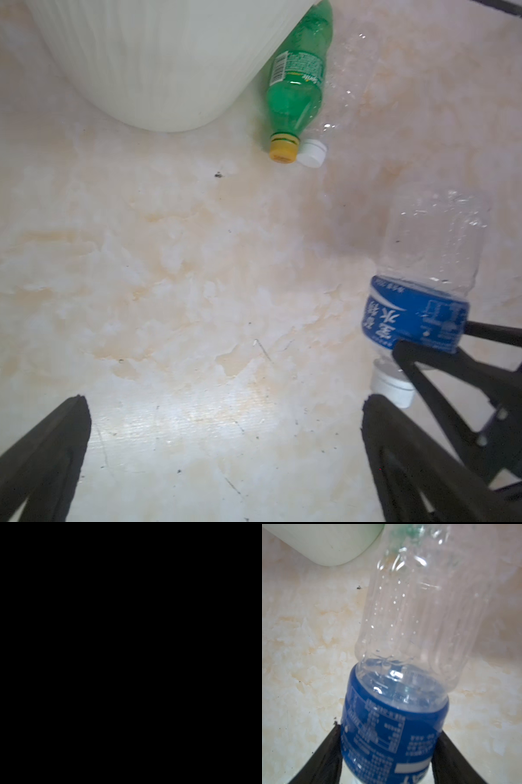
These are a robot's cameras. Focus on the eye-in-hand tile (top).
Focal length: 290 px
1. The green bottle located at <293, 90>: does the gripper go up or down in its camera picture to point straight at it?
Up.
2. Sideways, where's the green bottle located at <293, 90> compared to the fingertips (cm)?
Right 8 cm.
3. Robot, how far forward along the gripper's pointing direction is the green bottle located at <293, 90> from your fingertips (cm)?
27 cm.
